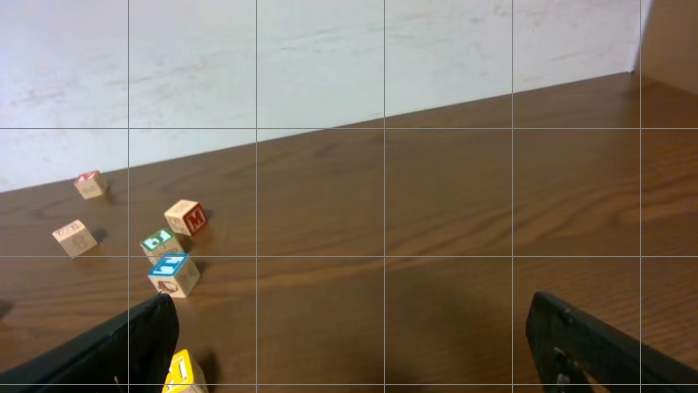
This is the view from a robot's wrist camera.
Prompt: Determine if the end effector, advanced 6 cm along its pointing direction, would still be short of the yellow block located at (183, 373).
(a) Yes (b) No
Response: a

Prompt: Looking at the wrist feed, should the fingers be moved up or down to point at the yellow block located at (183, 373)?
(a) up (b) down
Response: b

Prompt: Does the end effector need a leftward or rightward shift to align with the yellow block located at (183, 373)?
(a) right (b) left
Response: b

